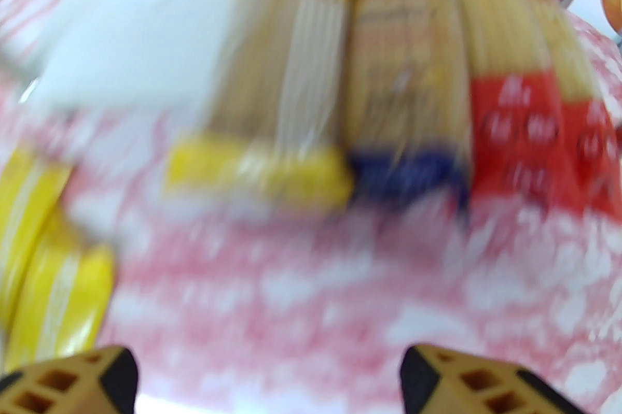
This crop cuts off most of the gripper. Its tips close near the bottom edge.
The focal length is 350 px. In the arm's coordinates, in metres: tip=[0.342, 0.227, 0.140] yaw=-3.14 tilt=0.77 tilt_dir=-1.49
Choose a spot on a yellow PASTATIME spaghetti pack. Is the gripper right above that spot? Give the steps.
Yellow PASTATIME spaghetti pack: at (32, 183)
Spot straight below the gripper: (289, 334)
Offset right in the image ~ -0.207 m
Offset up in the image ~ 0.106 m
Image right, in the arm's axes = (cos(yaw), sin(yaw)) = (cos(-3.14), sin(-3.14)) = (-1.000, -0.002)
Image up, in the arm's axes = (-sin(yaw), cos(yaw)) = (0.002, -1.000)
Move = offset right * image right + offset up * image up = -0.207 * (-1.000, -0.002) + 0.106 * (0.002, -1.000) = (0.207, -0.106) m
New position = tip + move = (0.342, 0.227) + (0.207, -0.106) = (0.549, 0.121) m
Length of the move = sqrt(0.207**2 + (-0.106)**2) = 0.233 m
Lined up (within 0.02 m)? 0.233 >= 0.02, so no
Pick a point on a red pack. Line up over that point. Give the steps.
Red pack: at (521, 155)
Spot straight below the gripper: (289, 334)
Offset right in the image ~ 0.120 m
Offset up in the image ~ 0.080 m
Image right, in the arm's axes = (cos(yaw), sin(yaw)) = (cos(-3.14), sin(-3.14)) = (-1.000, -0.002)
Image up, in the arm's axes = (-sin(yaw), cos(yaw)) = (0.002, -1.000)
Move = offset right * image right + offset up * image up = 0.120 * (-1.000, -0.002) + 0.080 * (0.002, -1.000) = (-0.120, -0.080) m
New position = tip + move = (0.342, 0.227) + (-0.120, -0.080) = (0.222, 0.147) m
Length of the move = sqrt((-0.120)**2 + (-0.080)**2) = 0.144 m
Already lined up (within 0.02 m)? 0.144 >= 0.02, so no
